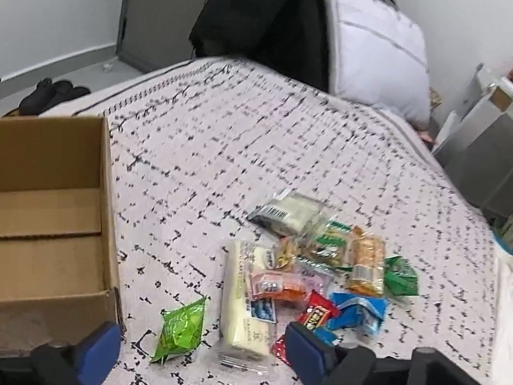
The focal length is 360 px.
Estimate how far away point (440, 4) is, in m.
0.65
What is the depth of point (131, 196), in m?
0.39
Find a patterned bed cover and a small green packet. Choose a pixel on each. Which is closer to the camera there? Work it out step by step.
Patterned bed cover: pixel (207, 153), depth ≈ 45.2 cm
Small green packet: pixel (181, 328), depth ≈ 27.1 cm
Compare the depths: 27.1 < 45.2
Answer: small green packet
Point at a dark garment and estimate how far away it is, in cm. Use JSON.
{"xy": [265, 0], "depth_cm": 54.1}
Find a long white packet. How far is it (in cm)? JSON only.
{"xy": [248, 302], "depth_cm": 30.0}
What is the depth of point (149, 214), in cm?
37.6
